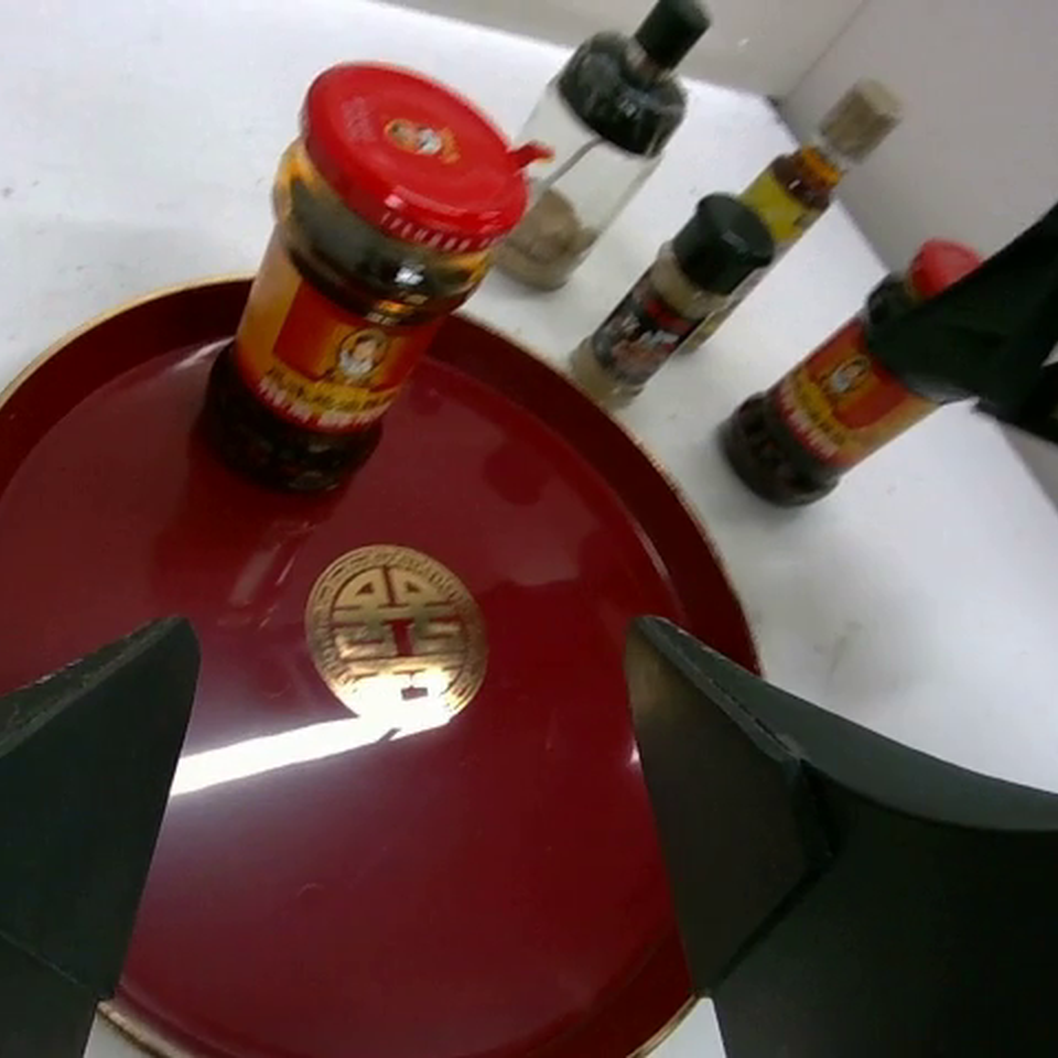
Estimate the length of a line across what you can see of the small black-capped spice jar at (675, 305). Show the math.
True span: about 3.8 cm
Opposite edges: (643, 278), (704, 331)
Span in the image = sqrt((704 - 643)^2 + (331 - 278)^2) = 81 px
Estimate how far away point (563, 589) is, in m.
0.356
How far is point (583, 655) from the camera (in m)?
0.344
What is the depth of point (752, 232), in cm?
36.4
